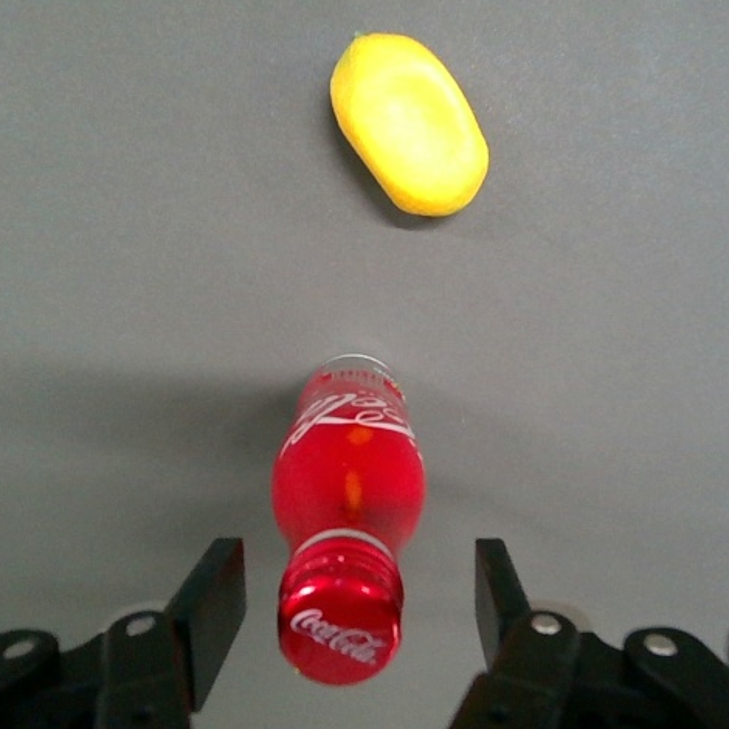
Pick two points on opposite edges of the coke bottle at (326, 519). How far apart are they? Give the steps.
Physical size ≈ 4.3 cm
Edge pixels: (276, 519), (418, 519)
Size in pixels = 418 - 276 = 142 px
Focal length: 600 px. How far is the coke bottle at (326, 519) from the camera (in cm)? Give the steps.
Depth = focal length * physical size / size in pixels = 600 * 4.3 / 142 = 18.2 cm
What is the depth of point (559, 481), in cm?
32.1
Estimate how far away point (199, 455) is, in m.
0.30
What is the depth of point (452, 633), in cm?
33.4
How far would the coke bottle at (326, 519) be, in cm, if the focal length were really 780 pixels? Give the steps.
Depth = focal length * physical size / size in pixels = 780 * 4.3 / 142 = 23.6 cm
